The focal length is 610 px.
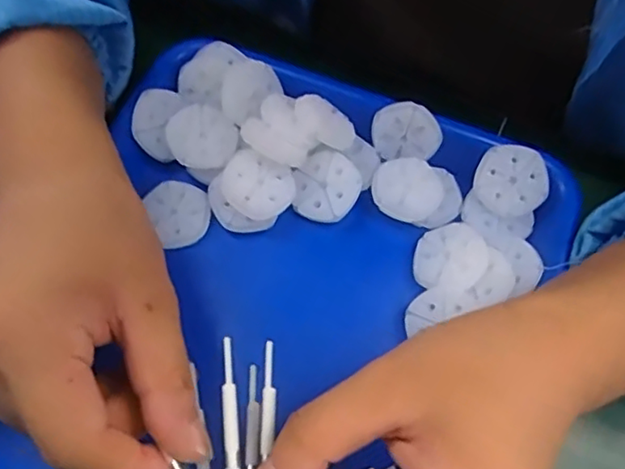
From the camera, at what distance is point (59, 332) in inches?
7.85

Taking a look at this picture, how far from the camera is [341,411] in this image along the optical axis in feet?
0.690

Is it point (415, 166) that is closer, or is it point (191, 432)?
point (191, 432)

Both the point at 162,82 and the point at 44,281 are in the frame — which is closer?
the point at 44,281

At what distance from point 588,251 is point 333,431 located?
167mm

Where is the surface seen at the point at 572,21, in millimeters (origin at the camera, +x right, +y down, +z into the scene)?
(144, -118, 339)

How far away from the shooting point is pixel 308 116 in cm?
33.0

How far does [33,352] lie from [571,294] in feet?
0.651

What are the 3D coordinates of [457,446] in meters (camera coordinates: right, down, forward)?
(0.046, 0.068, 0.196)

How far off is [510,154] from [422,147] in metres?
0.047

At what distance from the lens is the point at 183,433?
21.7 cm

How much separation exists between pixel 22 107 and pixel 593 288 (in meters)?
0.260

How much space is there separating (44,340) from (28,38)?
15.6 centimetres

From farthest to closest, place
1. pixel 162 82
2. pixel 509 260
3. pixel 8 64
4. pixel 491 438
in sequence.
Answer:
pixel 162 82 > pixel 509 260 > pixel 8 64 > pixel 491 438

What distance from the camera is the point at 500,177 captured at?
330 mm

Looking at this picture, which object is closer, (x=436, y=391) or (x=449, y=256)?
(x=436, y=391)

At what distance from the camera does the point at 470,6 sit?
351 millimetres

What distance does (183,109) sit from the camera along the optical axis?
340 millimetres

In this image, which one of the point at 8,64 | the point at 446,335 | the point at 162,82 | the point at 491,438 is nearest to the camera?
the point at 491,438

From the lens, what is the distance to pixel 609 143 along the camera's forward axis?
34.8cm

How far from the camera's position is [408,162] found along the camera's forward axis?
0.338 m

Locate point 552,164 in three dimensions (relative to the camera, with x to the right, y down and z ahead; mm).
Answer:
(127, -37, 326)

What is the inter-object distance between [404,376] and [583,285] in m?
0.091
